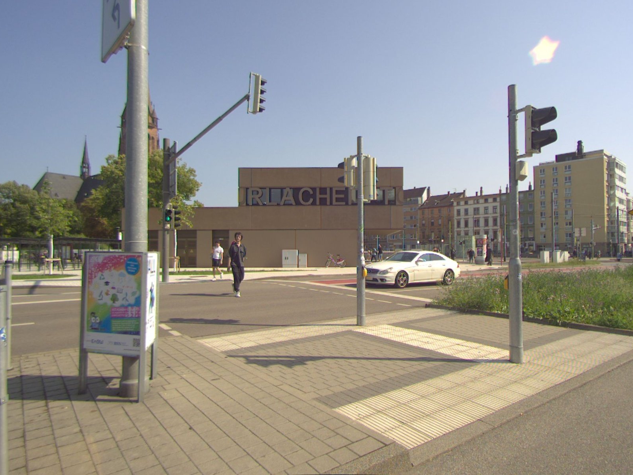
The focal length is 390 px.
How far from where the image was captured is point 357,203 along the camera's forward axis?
7423 millimetres

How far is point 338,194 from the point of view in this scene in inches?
1201

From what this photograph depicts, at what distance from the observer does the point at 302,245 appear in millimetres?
30407

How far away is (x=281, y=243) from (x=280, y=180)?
472cm

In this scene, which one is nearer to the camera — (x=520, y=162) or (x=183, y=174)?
(x=520, y=162)

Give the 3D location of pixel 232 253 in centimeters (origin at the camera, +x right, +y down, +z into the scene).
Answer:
(-250, 47, 1188)

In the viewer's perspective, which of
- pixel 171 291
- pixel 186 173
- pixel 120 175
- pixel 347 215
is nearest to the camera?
pixel 120 175

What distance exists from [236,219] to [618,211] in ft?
81.8

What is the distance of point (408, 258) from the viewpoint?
14973mm

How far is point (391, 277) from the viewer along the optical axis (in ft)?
46.8

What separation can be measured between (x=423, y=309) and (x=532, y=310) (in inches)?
89.0

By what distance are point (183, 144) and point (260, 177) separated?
15119 millimetres

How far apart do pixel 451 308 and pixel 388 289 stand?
160 inches

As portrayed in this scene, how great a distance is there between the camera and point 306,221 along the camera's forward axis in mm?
30439

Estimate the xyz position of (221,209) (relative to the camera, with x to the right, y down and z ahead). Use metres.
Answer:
(-7.36, -2.09, 30.82)

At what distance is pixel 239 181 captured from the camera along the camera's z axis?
30.8m

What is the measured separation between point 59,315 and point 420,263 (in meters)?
11.7

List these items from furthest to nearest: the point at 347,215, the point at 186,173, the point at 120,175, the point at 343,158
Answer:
the point at 186,173 → the point at 347,215 → the point at 343,158 → the point at 120,175

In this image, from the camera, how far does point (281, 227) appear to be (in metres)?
30.5

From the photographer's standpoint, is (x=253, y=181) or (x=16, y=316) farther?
(x=253, y=181)

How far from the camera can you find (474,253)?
1474 inches

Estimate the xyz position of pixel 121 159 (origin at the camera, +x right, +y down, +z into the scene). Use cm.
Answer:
(-175, -67, 363)

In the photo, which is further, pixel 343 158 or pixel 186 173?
pixel 186 173
